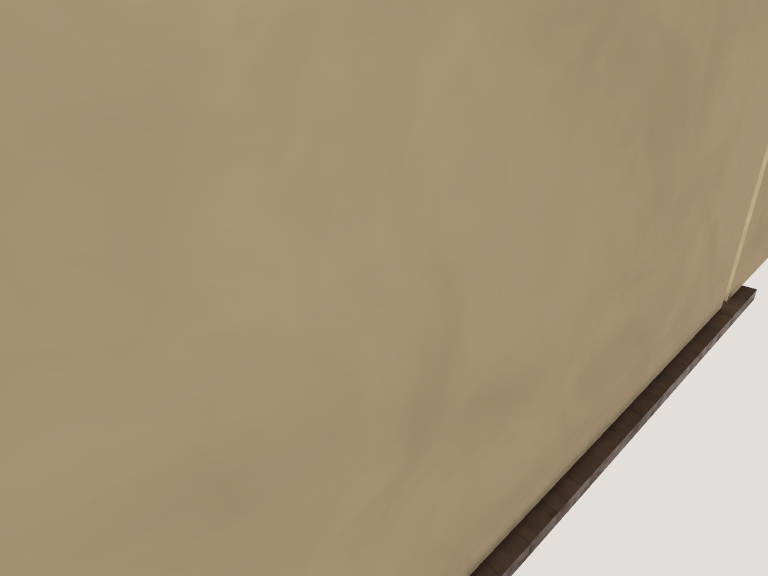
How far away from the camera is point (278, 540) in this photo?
583 millimetres

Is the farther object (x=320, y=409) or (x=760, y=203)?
(x=760, y=203)

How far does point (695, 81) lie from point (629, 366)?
733mm

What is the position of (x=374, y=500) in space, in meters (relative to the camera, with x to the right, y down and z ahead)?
(-0.015, 0.337, 0.688)

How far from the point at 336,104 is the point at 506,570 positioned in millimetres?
1075

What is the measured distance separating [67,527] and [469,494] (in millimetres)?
698

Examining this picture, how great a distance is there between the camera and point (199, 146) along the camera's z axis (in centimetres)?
36.8

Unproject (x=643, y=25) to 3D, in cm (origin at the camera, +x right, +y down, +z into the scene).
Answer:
(43.1, -43.6, 72.0)

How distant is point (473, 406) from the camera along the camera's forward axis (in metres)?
0.781

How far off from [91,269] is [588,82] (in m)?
0.714

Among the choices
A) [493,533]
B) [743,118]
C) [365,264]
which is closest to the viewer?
[365,264]

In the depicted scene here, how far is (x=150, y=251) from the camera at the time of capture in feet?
1.219

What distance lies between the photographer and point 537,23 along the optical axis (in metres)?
0.568

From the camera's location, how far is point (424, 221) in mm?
558

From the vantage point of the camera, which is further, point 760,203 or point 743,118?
point 760,203

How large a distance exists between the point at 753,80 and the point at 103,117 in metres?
1.449

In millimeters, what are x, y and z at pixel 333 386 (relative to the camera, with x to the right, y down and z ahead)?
(-64, 126, 554)

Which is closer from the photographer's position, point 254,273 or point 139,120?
point 139,120

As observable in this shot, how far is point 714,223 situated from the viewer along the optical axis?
1286mm

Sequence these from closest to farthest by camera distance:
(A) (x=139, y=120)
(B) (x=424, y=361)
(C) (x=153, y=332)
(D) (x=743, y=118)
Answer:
(A) (x=139, y=120)
(C) (x=153, y=332)
(B) (x=424, y=361)
(D) (x=743, y=118)

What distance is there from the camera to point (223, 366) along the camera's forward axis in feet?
1.474

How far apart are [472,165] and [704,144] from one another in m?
0.823

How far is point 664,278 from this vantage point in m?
1.176
